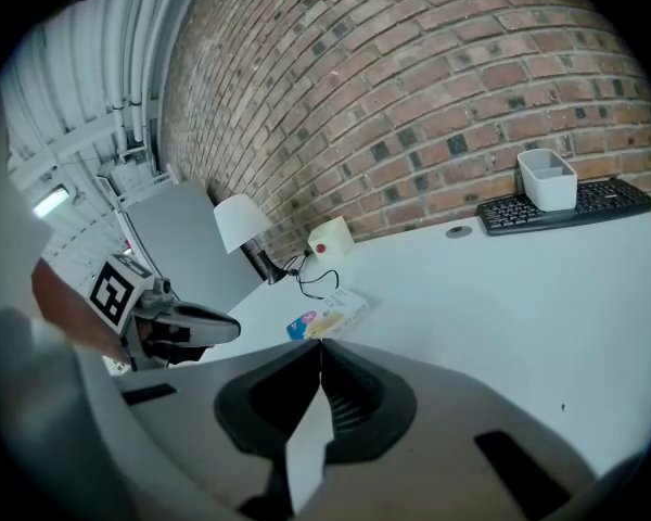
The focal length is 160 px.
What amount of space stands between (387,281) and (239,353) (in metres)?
0.365

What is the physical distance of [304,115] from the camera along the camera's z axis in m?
0.402

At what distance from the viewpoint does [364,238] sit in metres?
0.552

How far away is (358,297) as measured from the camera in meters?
0.270

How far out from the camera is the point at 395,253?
1.211ft

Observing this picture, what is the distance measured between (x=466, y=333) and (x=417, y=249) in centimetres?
23.0

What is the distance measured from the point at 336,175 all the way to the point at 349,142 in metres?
0.106

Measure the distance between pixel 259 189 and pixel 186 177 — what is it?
3.701 feet

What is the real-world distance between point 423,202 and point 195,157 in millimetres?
1393

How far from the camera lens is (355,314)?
0.820 feet

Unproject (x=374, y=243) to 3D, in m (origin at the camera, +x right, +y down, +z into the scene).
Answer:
(0.150, -0.051, 0.484)

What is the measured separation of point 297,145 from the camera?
477 millimetres

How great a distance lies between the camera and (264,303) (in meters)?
0.515

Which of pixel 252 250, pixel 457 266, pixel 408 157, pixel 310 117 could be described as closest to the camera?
pixel 457 266

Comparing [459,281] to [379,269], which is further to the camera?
[379,269]

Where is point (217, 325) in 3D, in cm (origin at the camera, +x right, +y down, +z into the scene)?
(-13.1, 7.9, 17.0)

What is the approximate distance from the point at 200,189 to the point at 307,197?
82.9cm

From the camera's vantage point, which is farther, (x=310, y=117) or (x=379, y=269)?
(x=310, y=117)

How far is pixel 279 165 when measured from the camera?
56.3cm

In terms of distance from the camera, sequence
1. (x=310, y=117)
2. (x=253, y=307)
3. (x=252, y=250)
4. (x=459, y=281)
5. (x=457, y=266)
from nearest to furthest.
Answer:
(x=459, y=281)
(x=457, y=266)
(x=310, y=117)
(x=253, y=307)
(x=252, y=250)

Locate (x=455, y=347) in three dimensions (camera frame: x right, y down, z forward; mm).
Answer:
(137, 92, 134)

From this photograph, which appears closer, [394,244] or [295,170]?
[394,244]

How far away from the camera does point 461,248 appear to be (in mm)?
255
